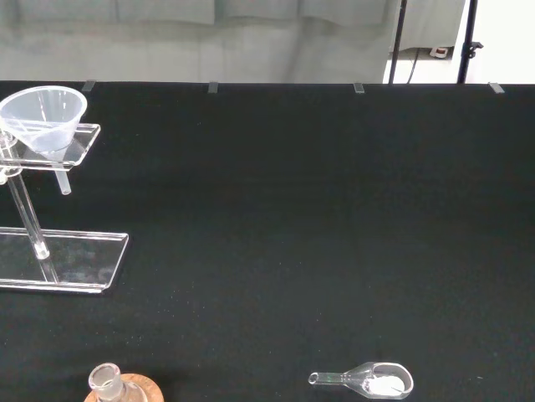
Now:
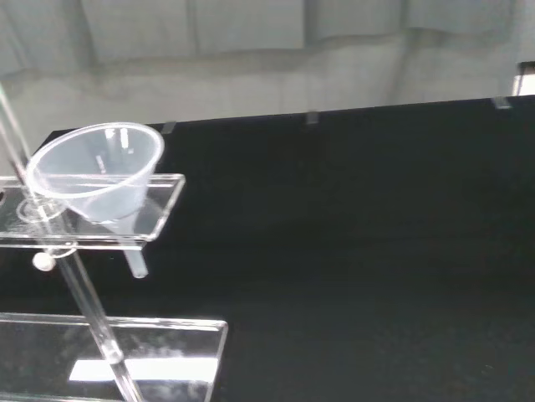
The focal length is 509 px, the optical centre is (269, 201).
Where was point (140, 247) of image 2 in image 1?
[66, 169]
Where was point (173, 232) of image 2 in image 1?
[90, 171]
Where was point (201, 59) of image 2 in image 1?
[121, 23]
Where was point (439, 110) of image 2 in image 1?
[311, 90]
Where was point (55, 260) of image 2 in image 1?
[7, 177]
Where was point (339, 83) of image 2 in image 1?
[245, 57]
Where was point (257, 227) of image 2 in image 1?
[158, 171]
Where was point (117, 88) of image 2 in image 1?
[40, 43]
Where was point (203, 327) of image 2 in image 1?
[110, 237]
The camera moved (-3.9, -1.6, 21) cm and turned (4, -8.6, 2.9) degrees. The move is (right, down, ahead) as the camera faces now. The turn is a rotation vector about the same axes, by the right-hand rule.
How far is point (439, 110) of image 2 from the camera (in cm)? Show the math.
Same point in image 1: (311, 90)
Lens distortion: small
Corrected for the turn = (311, 90) rotated by (-4, 8.6, -2.9) degrees = (384, 121)
Parallax in x = 384 - 439 = -55 px
Pixels from centre = 384 - 269 = 115 px
Depth = (focal length * move right - pixels from centre * move ahead) / parallax = (509 * (-3.9) - 115 * 21) / (-55) = (-1985.1 - 2415) / (-55) = -4400.1 / (-55) = 80.0 cm
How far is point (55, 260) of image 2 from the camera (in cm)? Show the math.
Same point in image 1: (7, 177)
Lens distortion: small
Corrected for the turn = (7, 177) rotated by (-4, 8.6, -2.9) degrees = (97, 224)
Parallax in x = 97 - 55 = 42 px
Pixels from centre = 97 - 269 = -172 px
Depth = (focal length * move right - pixels from centre * move ahead) / parallax = (509 * (-3.9) - (-172) * 21) / 42 = (-1985.1 - (-3612)) / 42 = 1626.9 / 42 = 38.7 cm
